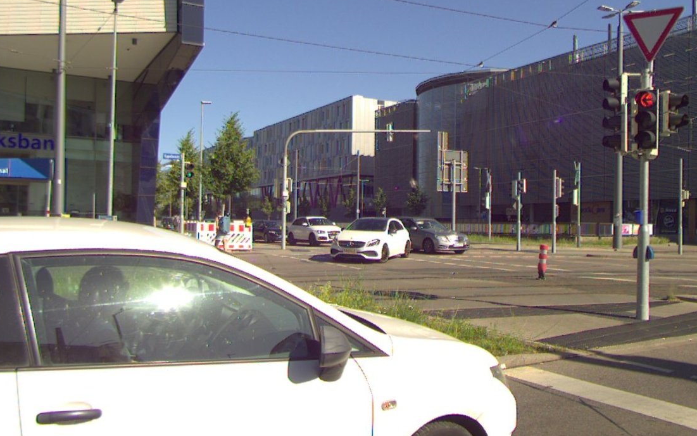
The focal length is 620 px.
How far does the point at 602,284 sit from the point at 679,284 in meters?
1.77

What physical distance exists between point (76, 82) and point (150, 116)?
194 inches

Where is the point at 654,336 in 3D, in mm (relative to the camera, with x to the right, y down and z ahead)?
(3673, 1370, 7547)

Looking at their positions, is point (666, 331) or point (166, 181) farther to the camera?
point (166, 181)

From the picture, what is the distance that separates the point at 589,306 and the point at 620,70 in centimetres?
346

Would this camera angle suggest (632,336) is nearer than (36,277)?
No

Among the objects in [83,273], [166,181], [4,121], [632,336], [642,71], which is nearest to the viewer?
[83,273]

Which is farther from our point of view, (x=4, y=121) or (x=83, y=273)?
(x=4, y=121)

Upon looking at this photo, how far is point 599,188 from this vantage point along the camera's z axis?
76681 mm

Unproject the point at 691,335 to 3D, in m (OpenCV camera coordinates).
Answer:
(4.20, 1.38, 7.69)

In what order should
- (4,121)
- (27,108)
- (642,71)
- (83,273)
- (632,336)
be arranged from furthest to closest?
1. (27,108)
2. (4,121)
3. (642,71)
4. (632,336)
5. (83,273)

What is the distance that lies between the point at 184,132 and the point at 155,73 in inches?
493

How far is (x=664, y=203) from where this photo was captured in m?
69.9

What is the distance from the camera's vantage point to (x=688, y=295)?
11.0 m

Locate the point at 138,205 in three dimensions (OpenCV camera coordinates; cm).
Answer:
(-1081, -62, 3201)

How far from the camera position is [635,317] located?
29.0 ft

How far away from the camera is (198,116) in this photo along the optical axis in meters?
40.1

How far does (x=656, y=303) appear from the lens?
10031 mm

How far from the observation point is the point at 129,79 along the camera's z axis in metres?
33.6

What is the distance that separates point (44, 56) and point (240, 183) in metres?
11.8

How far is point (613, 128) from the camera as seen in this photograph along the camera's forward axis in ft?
30.3

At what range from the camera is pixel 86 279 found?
2.70 metres

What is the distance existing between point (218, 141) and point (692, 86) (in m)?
54.6
